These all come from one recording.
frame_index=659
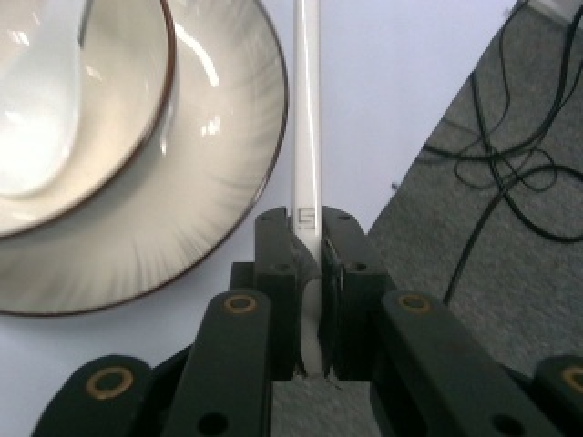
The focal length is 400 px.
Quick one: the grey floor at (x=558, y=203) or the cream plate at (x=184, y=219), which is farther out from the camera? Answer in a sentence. The grey floor is further away.
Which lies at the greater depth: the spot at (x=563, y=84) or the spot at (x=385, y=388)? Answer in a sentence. The farther one is the spot at (x=563, y=84).
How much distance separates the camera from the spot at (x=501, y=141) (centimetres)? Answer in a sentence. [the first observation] I'd estimate 96.4 centimetres.
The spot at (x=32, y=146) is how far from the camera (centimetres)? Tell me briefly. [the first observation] Looks like 15.1 centimetres.
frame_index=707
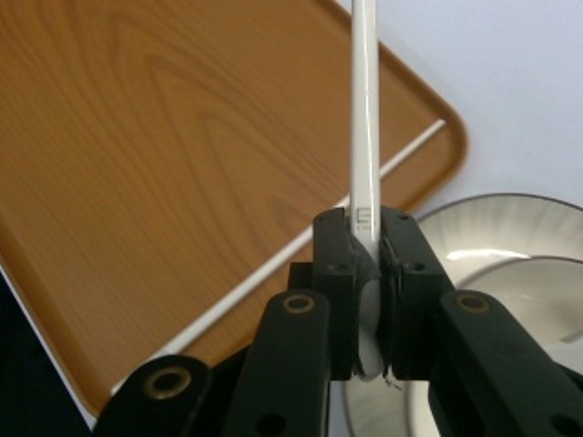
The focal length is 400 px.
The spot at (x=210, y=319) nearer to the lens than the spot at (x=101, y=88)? yes
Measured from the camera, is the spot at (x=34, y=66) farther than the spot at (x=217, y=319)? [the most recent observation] yes
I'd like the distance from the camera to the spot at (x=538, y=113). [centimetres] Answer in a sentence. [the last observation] The camera is 25.0 centimetres from the spot at (x=538, y=113).
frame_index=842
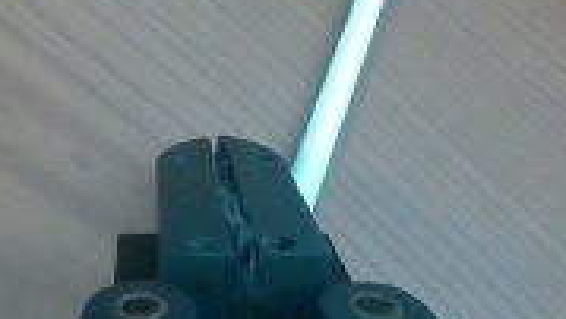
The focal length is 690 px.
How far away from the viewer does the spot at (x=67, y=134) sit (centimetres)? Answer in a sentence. I'd estimate 11.6 centimetres.
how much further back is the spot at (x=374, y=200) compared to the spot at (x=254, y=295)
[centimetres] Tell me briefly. Roughly 4.4 centimetres.
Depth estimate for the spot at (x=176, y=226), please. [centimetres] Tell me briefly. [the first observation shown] Maybe 16.9 centimetres.
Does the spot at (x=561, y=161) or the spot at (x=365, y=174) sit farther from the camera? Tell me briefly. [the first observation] Farther: the spot at (x=561, y=161)
